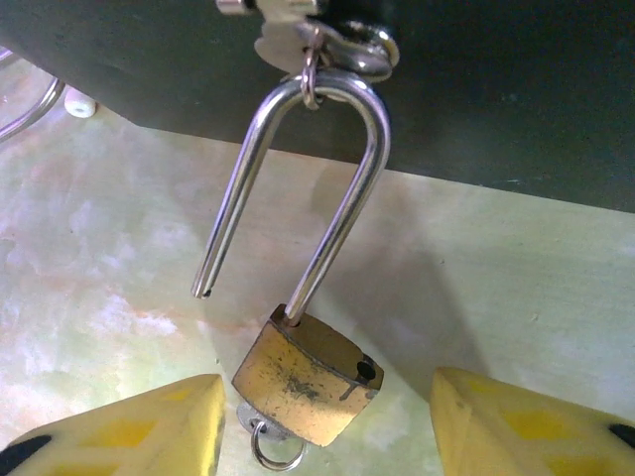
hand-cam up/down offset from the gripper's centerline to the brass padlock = Up: 0.9 centimetres
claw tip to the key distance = 3.1 centimetres
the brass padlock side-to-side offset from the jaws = Left: 0.5 centimetres
